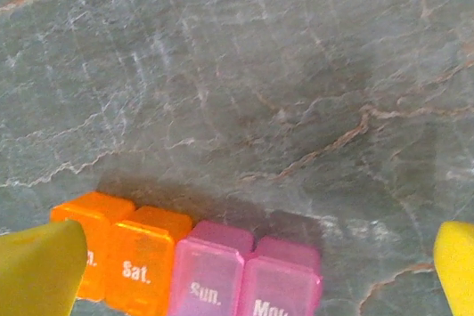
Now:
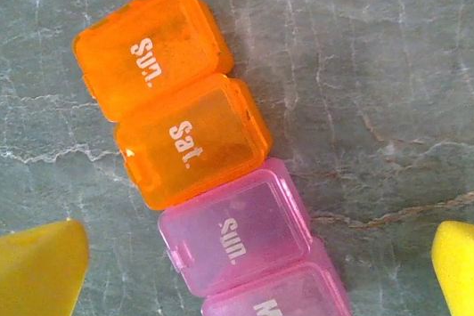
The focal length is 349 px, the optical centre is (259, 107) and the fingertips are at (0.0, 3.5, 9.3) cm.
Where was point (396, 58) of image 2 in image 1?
[268, 45]
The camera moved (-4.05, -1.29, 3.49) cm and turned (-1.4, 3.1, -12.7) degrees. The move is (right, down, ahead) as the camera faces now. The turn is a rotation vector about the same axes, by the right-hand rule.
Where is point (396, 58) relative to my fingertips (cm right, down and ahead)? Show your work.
In image 1: (268, 45)
Lens distortion: small
Without the rotation = (268, 45) rotated by (1.4, -3.1, 12.7) degrees = (264, 38)
Parallax in x = 264 - 396 = -132 px
Pixels from centre = 264 - 259 = 5 px
Depth = (focal length * move right - pixels from centre * move ahead) / parallax = (349 * (-4.05) - 5 * 3.49) / (-132) = (-1413.45 - 17.45) / (-132) = -1430.9 / (-132) = 10.8 cm
Right of the camera = (x - centre x) * depth / focal length = (396 - 259) * 10.8 / 349 = 4.2 cm
Down from the camera = (y - centre y) * depth / focal length = (58 - 107) * 10.8 / 349 = -1.5 cm
From the fingertips = (right, down, depth) - fingertips = (4.2, -1.5, 10.8) - (0.0, 3.5, 9.3) = (4.2, -5.0, 1.5) cm
Between the fingers? no
